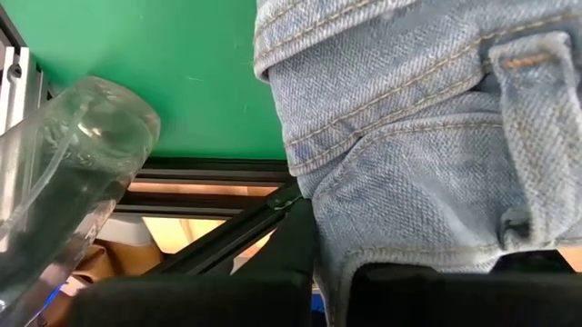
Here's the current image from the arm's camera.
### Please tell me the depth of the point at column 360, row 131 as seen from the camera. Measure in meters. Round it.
0.08 m

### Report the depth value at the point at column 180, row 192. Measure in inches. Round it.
12 in

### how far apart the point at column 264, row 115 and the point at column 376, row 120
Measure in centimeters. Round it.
18 cm

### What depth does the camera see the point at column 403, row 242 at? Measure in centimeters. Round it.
7 cm

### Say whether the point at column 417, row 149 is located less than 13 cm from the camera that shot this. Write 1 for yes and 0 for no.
1

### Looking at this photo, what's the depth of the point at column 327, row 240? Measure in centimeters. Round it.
8 cm

